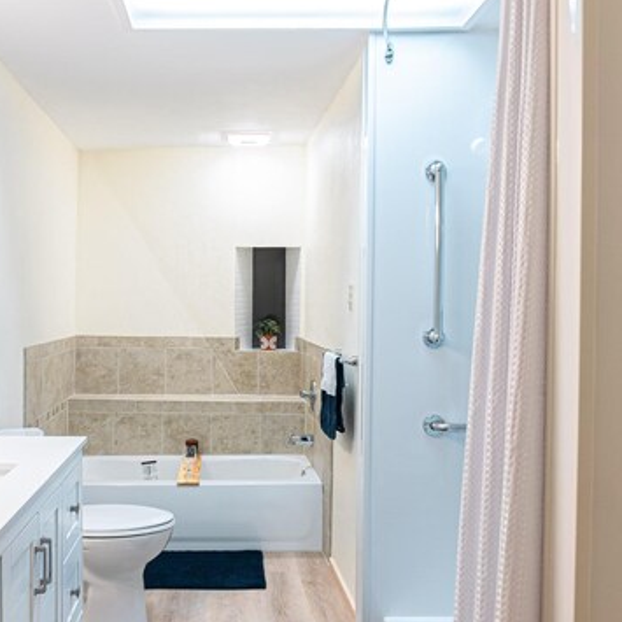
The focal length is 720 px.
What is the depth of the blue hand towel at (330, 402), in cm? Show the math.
Edge pixels: (331, 353), (331, 440)
Actual size ≈ 38.9 cm
Size in the image = 440 − 353 = 87 px
Depth = focal length × actual size / size in the image = 720 × 38.9 / 87 = 321.9 cm
